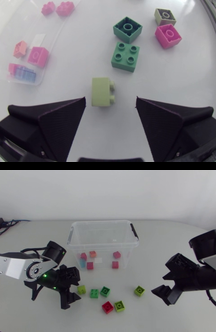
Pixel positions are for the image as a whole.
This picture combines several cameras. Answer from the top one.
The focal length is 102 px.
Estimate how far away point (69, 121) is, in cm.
7.1
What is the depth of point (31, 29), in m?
0.198
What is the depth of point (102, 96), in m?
0.104
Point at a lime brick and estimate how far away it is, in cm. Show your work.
Pixel: (102, 92)
Edge pixels: (102, 77), (102, 106)
Size in the image = 106 - 77 = 29 px
Physical size ≈ 3.1 cm
Distance from the camera = focal length × physical size / size in the image = 102 × 3.1 / 29 = 10.9 cm
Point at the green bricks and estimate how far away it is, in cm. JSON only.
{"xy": [126, 57], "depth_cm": 12.6}
